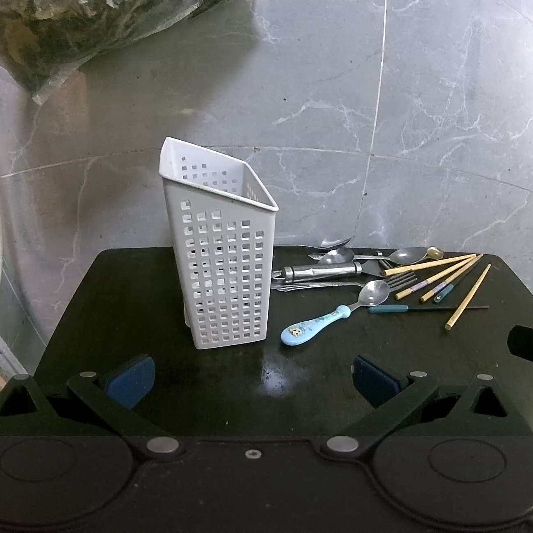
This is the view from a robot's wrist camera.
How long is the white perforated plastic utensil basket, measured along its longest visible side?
7.1 in

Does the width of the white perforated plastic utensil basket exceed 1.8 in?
yes

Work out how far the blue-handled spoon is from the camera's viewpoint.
12.9 in

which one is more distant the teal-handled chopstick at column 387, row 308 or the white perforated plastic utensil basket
the teal-handled chopstick

